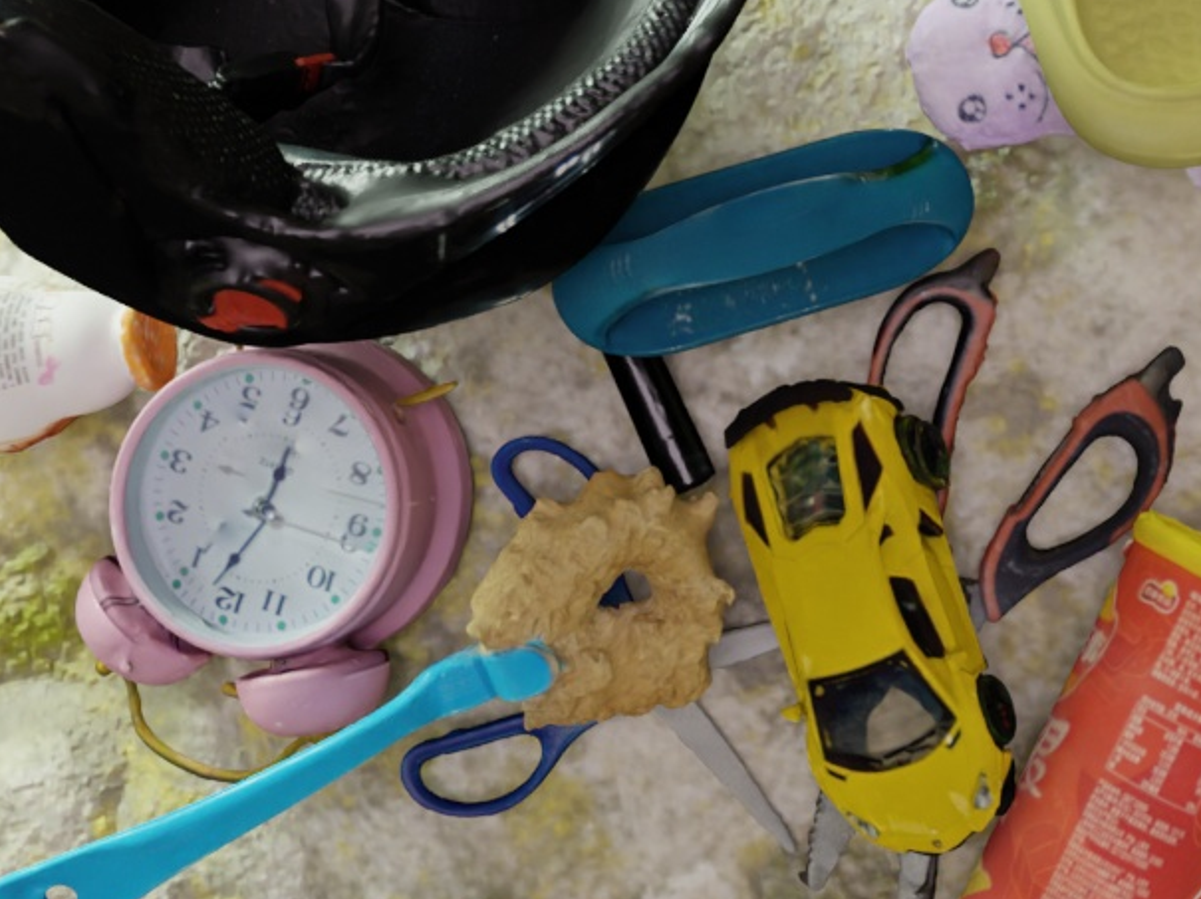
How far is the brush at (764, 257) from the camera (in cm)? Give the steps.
Opposite edges: (554, 305), (969, 182)
True size parallel to the image plane ≈ 14.1 cm
Apparent size = √((969 - 554)² + (305 - 182)²) = 433 px
Focal length ≈ 1820 px
Distance = focal length × true size / apparent size = 1820 × 14.1 / 433 = 59.3 cm
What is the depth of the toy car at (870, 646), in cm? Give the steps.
Opposite edges: (803, 382), (945, 854)
True size parallel to the image plane ≈ 15.9 cm
Apparent size = √((945 - 803)² + (854 - 382)²) = 493 px
Distance = focal length × true size / apparent size = 1820 × 15.9 / 493 = 58.7 cm
